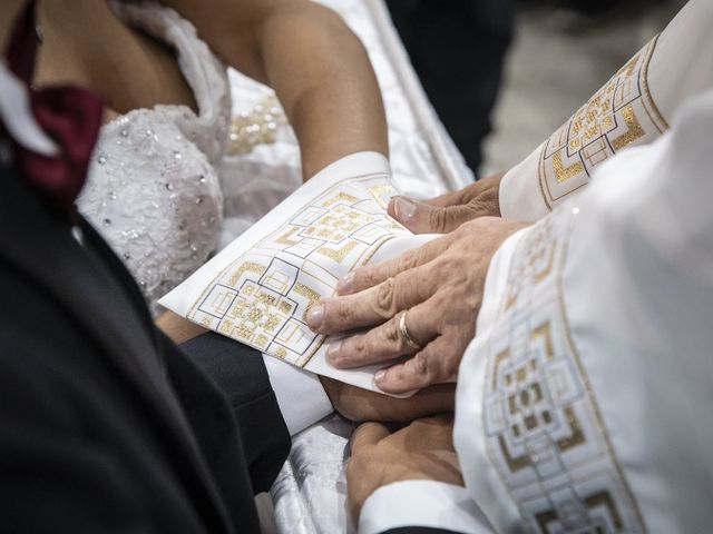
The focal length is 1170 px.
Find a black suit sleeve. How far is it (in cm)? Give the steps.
Position in the image: (245, 402)
Opposite edges: (213, 333), (279, 471)
Size in pixels = √((279 − 213)² + (471 − 333)²) = 153 px
Physical size ≈ 13.8 cm
Depth = focal length × physical size / size in pixels = 1170 × 13.8 / 153 = 105.5 cm
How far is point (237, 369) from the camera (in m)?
1.05
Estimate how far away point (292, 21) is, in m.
1.39
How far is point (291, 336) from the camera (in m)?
1.07
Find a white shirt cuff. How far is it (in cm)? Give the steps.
Position in the image: (296, 394)
Opposite edges: (265, 354), (315, 422)
Size in pixels = √((315 − 265)² + (422 − 354)²) = 84 px
Physical size ≈ 7.7 cm
Depth = focal length × physical size / size in pixels = 1170 × 7.7 / 84 = 107.2 cm
